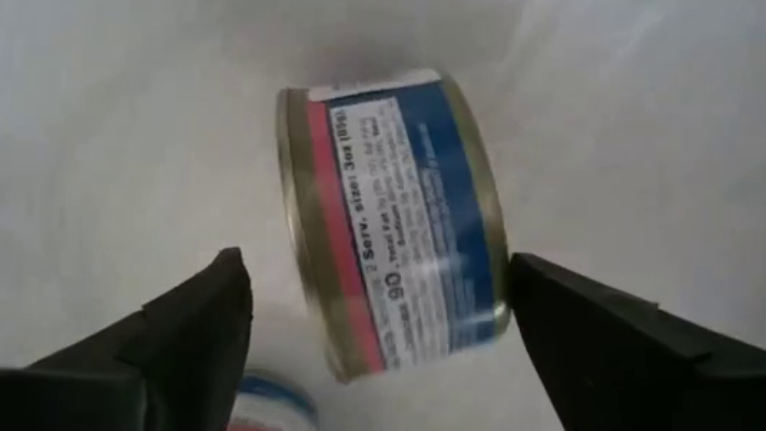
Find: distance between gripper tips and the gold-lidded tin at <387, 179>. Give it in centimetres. 2.5 centimetres.
